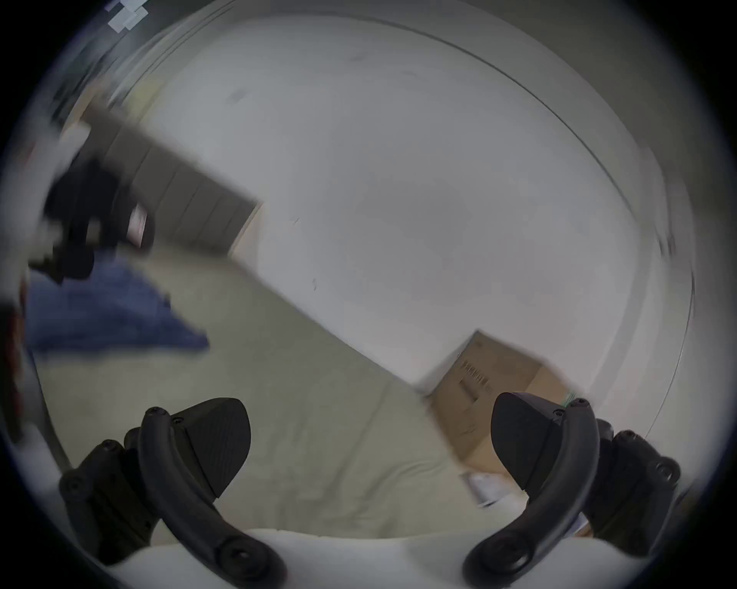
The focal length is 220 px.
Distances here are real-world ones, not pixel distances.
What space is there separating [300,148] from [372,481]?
1669mm

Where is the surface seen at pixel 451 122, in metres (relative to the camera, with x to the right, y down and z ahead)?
(0.566, -1.176, 1.117)

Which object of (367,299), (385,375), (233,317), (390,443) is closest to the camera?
(390,443)

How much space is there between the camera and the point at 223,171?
122.0 centimetres

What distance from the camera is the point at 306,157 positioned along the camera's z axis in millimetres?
1186

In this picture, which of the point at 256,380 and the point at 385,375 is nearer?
the point at 256,380

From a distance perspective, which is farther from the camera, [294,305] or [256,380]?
[294,305]

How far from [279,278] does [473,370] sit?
1.175m

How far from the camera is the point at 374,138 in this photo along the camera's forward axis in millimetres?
1158

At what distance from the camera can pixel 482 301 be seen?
113.6 cm

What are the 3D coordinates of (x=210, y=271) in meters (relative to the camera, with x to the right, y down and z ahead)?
(-0.736, -0.109, 0.846)

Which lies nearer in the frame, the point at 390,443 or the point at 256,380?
the point at 256,380

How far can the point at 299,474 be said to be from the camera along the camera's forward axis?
0.301 meters

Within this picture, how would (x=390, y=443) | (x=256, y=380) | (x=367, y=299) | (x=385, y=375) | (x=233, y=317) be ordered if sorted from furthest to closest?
(x=367, y=299) > (x=385, y=375) > (x=233, y=317) > (x=390, y=443) > (x=256, y=380)

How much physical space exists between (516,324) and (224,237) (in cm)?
177.1

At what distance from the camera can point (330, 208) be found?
3.885 ft

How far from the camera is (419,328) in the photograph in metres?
1.166

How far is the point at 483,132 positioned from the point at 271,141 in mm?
1478

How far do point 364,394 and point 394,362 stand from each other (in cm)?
44.6

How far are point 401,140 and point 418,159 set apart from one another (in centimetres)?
17.5

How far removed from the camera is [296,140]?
1.188m

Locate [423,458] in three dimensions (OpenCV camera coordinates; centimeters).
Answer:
(16.8, 49.9, 53.4)

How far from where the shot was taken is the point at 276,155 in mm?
1197
